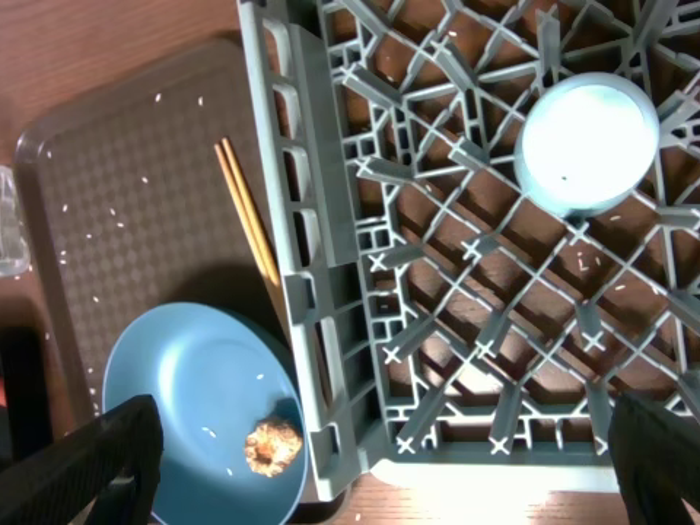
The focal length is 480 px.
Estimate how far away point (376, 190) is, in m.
0.352
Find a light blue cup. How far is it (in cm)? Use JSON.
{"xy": [586, 146], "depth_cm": 20.8}
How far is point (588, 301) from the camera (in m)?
0.300
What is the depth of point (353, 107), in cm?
35.2
